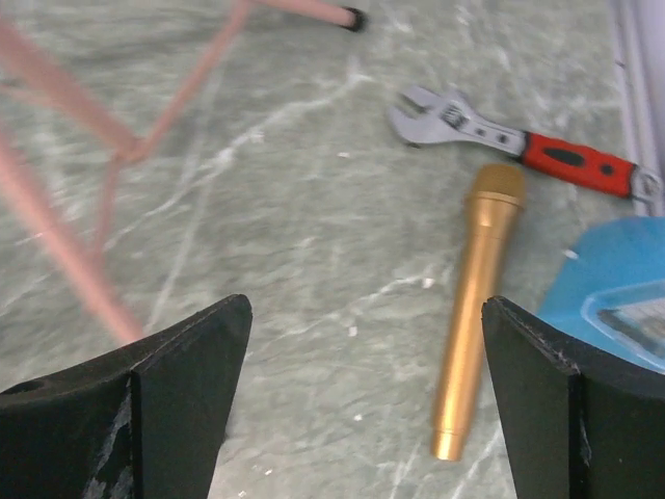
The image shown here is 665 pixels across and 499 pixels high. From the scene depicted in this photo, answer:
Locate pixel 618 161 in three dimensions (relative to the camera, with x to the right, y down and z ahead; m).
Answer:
(0.255, -0.078, 0.374)

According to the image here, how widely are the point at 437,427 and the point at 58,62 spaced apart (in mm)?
453

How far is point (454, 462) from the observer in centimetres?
34.8

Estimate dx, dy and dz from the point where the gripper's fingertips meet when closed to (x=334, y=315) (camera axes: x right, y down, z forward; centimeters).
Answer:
(-0.9, 3.6, 22.6)

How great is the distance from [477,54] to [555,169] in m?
0.135

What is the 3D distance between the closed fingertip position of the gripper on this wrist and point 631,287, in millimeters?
221

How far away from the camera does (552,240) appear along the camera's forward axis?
0.378m

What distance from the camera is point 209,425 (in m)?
0.120

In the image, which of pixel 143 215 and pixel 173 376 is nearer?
pixel 173 376

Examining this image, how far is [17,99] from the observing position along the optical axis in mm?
422

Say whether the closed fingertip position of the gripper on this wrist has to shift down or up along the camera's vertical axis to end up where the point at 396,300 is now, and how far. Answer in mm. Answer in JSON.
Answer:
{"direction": "down", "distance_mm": 25}

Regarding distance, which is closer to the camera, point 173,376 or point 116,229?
point 173,376

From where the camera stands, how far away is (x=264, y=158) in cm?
40.3

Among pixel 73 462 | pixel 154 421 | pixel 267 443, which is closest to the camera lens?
pixel 73 462

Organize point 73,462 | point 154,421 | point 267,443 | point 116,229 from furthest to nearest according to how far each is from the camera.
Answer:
point 116,229, point 267,443, point 154,421, point 73,462

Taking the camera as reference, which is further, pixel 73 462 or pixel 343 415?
pixel 343 415

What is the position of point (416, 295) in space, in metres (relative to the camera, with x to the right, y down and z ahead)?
(0.071, 0.039, 0.375)

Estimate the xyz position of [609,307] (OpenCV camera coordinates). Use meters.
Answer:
(0.194, 0.041, 0.296)

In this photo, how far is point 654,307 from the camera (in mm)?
262

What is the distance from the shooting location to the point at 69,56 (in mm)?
429

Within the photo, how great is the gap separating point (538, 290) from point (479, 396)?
10.3 centimetres

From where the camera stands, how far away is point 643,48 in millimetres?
425

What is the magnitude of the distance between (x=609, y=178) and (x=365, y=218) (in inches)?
8.63

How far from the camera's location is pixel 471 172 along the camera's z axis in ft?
1.290

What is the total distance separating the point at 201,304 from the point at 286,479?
15.3cm

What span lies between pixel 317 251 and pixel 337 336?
0.239 ft

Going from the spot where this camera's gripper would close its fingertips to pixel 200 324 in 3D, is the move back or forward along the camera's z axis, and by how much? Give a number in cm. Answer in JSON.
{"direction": "back", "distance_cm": 3.1}
